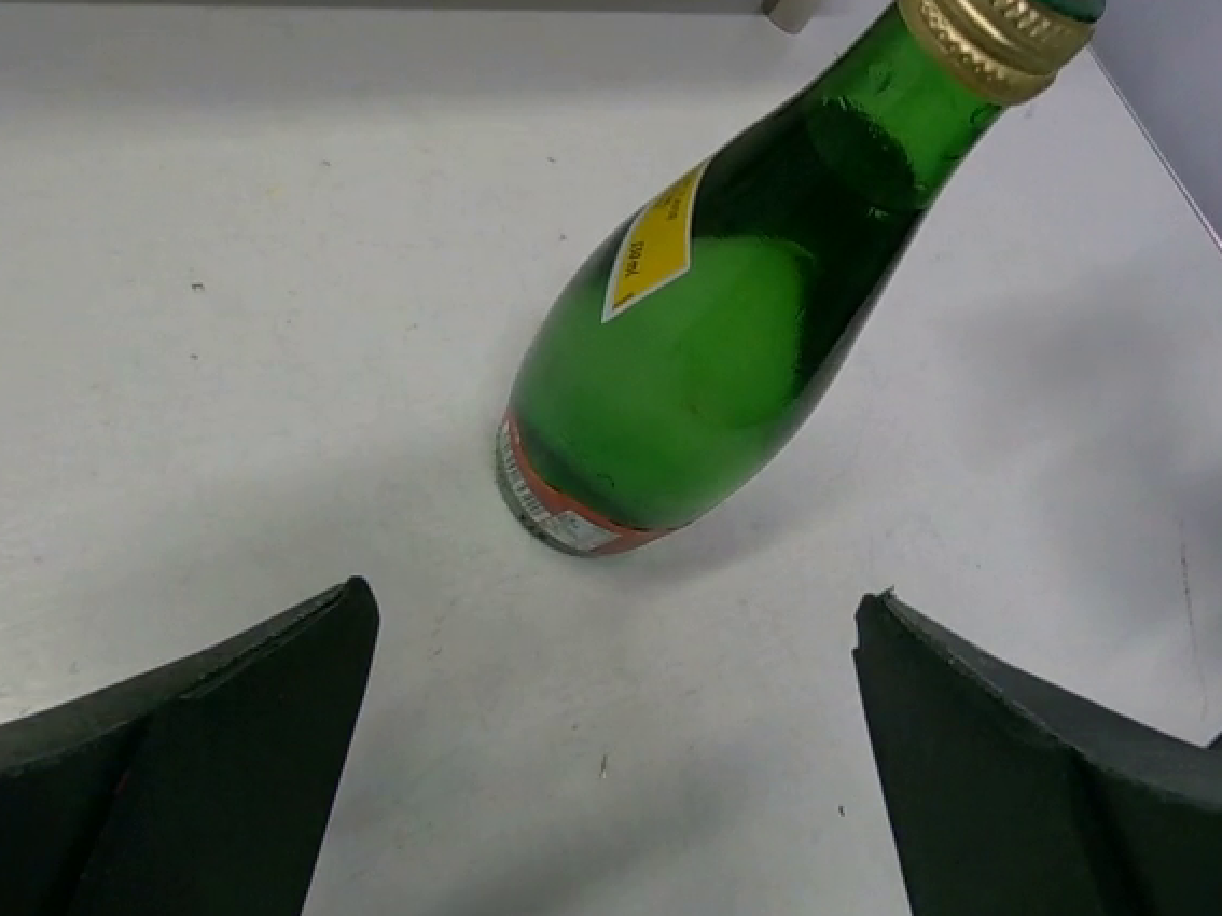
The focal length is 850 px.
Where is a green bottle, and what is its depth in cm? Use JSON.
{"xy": [699, 335], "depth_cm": 17.0}
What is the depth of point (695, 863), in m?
0.24
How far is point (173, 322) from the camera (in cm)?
23.2
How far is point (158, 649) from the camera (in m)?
0.20
